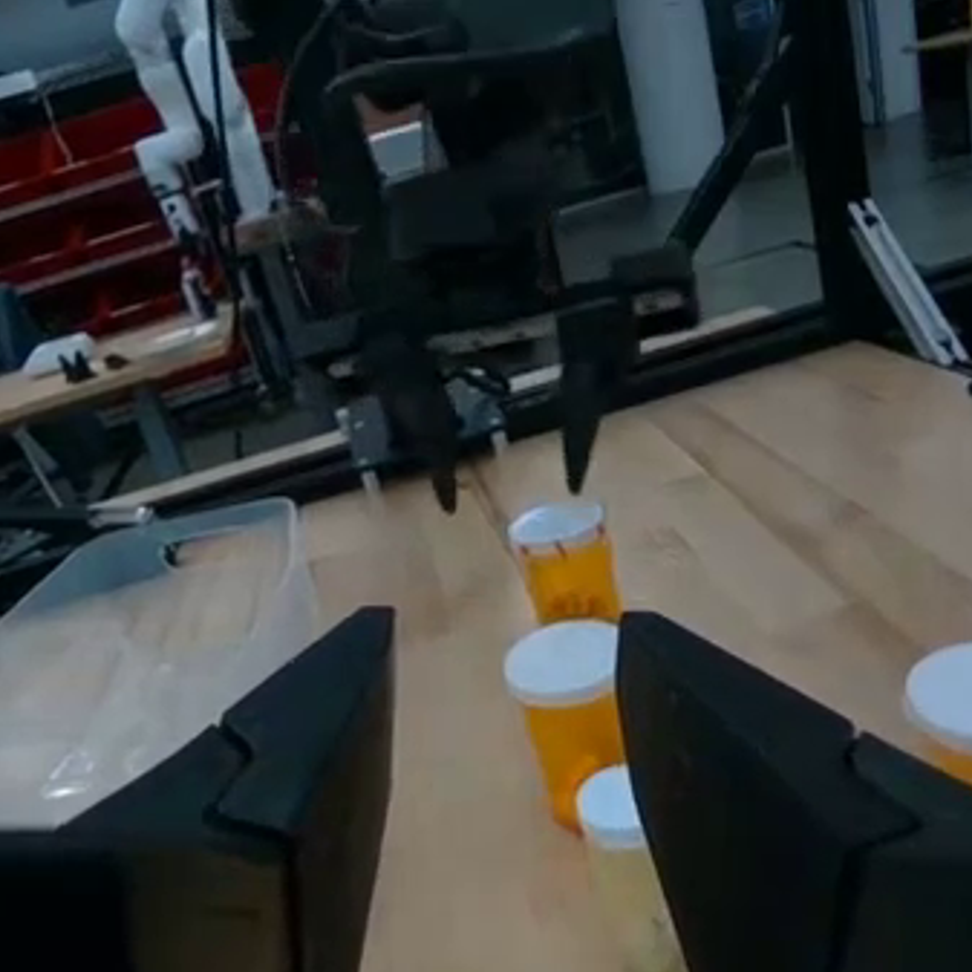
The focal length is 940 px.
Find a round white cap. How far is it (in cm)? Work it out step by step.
Position in the image: (601, 803)
Edge pixels: (597, 774), (617, 849)
Size in pixels = sqrt((617 - 597)^2 + (849 - 774)^2) = 78 px
Real size: about 2.3 cm
Distance = focal length * real size / size in pixels = 940 * 2.3 / 78 = 27.7 cm
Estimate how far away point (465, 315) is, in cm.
42.2
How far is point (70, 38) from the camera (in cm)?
423.8
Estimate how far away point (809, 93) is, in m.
0.69
